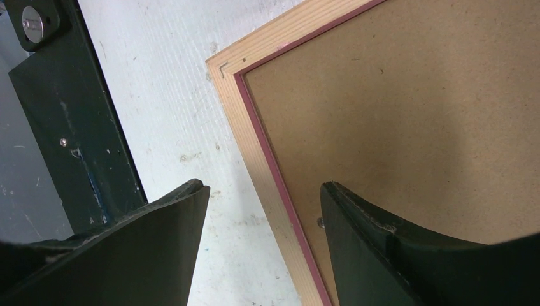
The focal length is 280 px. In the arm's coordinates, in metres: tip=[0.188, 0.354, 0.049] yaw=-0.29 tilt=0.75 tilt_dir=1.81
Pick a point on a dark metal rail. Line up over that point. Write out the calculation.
Dark metal rail: pixel (77, 128)
Where the gripper would land: (277, 175)
Error right in the image ≈ -0.218 m
Error up in the image ≈ 0.011 m
Image right, in the arm's axes = (cos(yaw), sin(yaw)) = (cos(-0.29), sin(-0.29)) = (0.958, -0.286)
Image up, in the arm's axes = (-sin(yaw), cos(yaw)) = (0.286, 0.958)
Move = error right × image right + error up × image up = -0.218 × (0.958, -0.286) + 0.011 × (0.286, 0.958) = (-0.206, 0.073) m
Goal = tip + move = (0.188, 0.354) + (-0.206, 0.073) = (-0.018, 0.427) m
Length of the move = √((-0.206)² + 0.073²) = 0.219 m
Lined up to begin with (within 0.02 m)? 0.219 ≥ 0.02, so no
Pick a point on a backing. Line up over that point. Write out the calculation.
Backing: pixel (414, 114)
Where the gripper would land: (277, 175)
Error right in the image ≈ 0.071 m
Error up in the image ≈ 0.040 m
Image right, in the arm's axes = (cos(yaw), sin(yaw)) = (cos(-0.29), sin(-0.29)) = (0.958, -0.286)
Image up, in the arm's axes = (-sin(yaw), cos(yaw)) = (0.286, 0.958)
Move = error right × image right + error up × image up = 0.071 × (0.958, -0.286) + 0.040 × (0.286, 0.958) = (0.079, 0.018) m
Goal = tip + move = (0.188, 0.354) + (0.079, 0.018) = (0.267, 0.372) m
Length of the move = √(0.079² + 0.018²) = 0.081 m
Lined up to begin with (within 0.02 m)? 0.081 ≥ 0.02, so no
